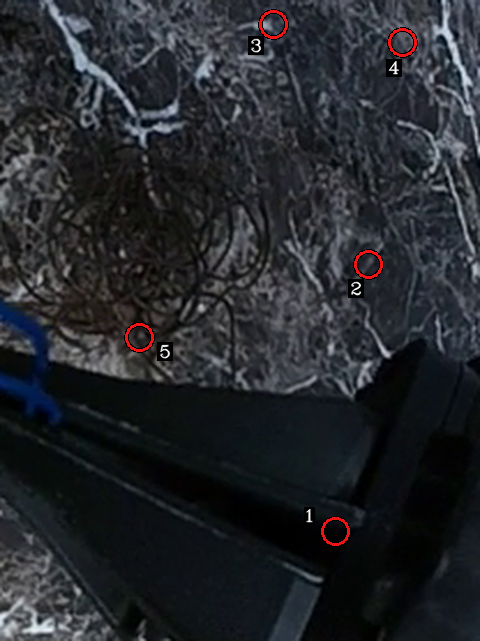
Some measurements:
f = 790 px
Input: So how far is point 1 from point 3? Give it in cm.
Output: 33.4
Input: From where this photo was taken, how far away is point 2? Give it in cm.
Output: 49.8
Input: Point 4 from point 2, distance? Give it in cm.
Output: 14.3
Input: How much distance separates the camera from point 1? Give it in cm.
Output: 12.4
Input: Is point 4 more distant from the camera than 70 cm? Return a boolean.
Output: false
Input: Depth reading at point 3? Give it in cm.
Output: 39.9
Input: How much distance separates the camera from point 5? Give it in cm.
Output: 39.1
